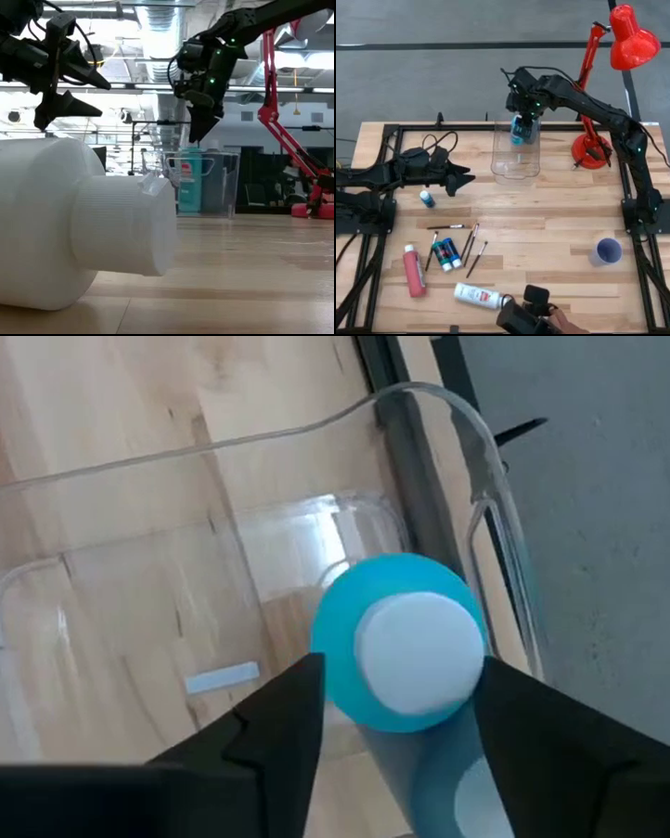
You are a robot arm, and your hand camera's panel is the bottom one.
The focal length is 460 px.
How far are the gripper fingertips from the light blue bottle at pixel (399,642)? 16 mm
